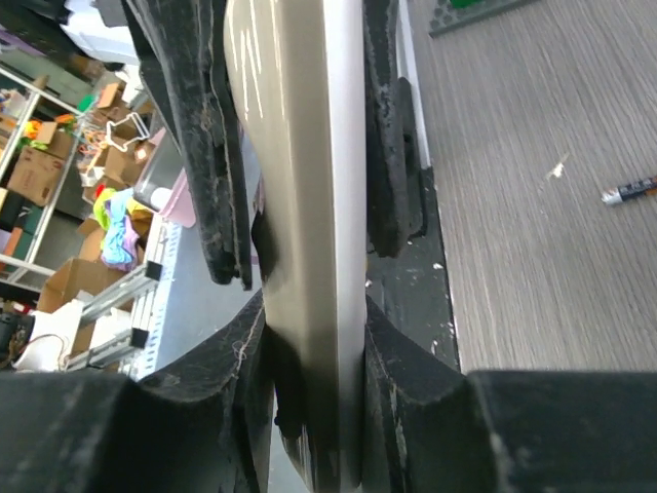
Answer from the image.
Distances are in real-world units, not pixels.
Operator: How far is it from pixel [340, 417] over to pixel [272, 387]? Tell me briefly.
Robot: Close to 21 millimeters.
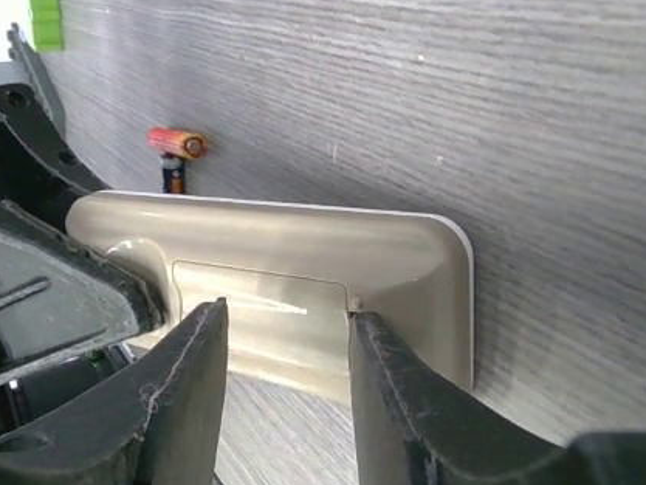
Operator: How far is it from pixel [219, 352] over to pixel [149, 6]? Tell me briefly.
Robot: Close to 213 millimeters.
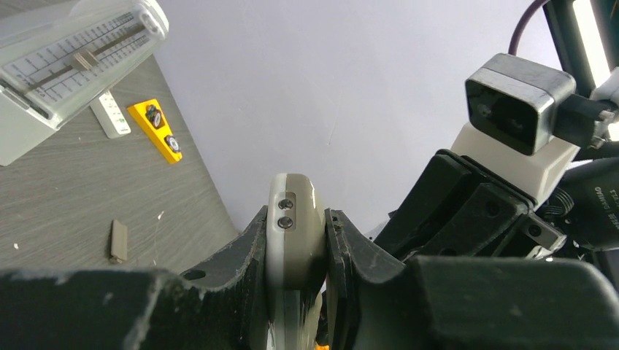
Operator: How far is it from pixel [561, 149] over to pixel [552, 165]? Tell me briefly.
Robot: Close to 9 millimeters.
